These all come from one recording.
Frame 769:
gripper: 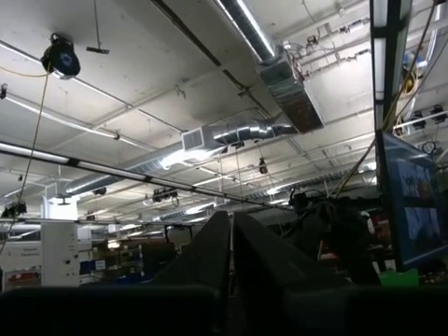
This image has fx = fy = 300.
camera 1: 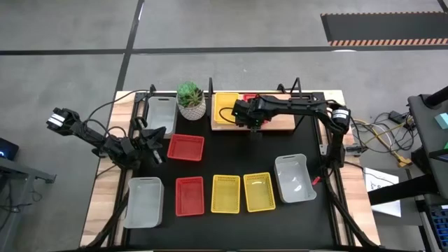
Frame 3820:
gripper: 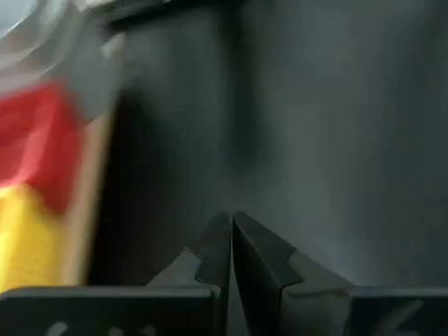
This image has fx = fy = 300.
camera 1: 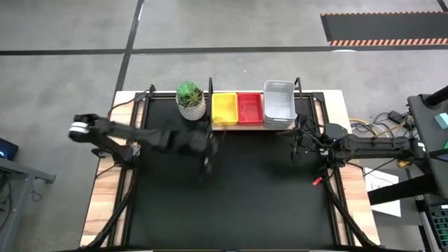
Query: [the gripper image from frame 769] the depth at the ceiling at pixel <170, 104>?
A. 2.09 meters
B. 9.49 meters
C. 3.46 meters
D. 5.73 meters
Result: C. 3.46 meters
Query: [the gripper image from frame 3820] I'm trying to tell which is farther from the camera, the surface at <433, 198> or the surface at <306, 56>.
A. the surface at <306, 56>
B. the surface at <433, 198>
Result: A. the surface at <306, 56>
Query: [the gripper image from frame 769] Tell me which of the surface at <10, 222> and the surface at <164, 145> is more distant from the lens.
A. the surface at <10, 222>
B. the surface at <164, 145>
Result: A. the surface at <10, 222>
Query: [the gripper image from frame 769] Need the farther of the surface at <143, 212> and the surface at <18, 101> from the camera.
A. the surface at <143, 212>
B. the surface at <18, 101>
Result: A. the surface at <143, 212>
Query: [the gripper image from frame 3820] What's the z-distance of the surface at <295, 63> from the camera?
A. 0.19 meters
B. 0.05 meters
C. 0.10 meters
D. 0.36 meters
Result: D. 0.36 meters
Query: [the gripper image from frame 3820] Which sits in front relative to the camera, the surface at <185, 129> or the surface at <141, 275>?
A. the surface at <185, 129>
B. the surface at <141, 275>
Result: B. the surface at <141, 275>
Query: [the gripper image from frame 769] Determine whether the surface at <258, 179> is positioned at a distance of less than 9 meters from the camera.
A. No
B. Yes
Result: B. Yes
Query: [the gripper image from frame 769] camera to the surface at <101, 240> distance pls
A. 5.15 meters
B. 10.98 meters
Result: A. 5.15 meters
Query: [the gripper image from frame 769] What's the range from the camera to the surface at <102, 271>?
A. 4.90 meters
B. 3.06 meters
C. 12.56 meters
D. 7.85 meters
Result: A. 4.90 meters
